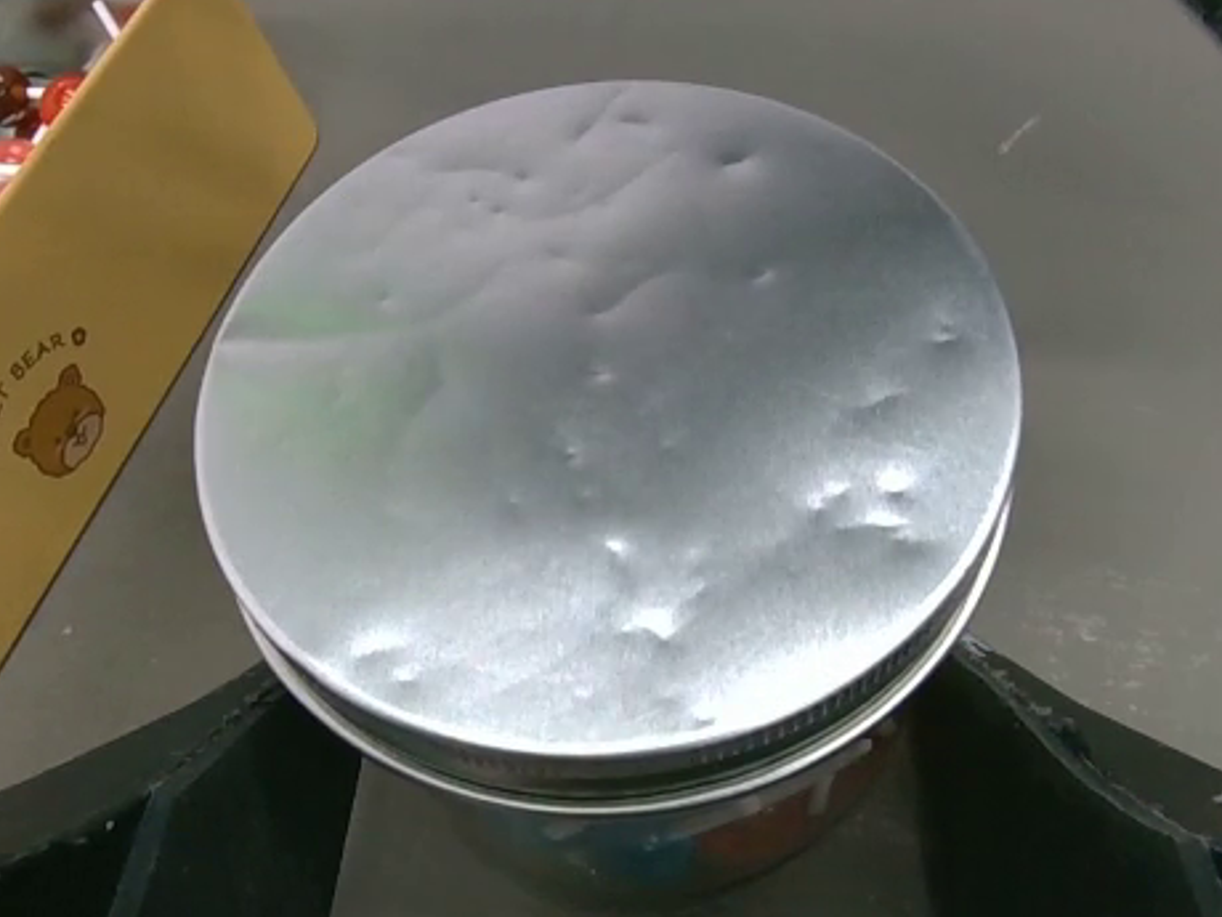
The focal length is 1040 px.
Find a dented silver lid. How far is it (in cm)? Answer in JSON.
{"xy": [612, 434], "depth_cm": 9.5}
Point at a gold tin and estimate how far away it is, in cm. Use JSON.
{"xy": [19, 434], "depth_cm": 18.0}
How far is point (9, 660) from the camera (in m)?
0.188
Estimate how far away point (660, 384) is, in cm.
9.7
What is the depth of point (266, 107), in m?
0.219
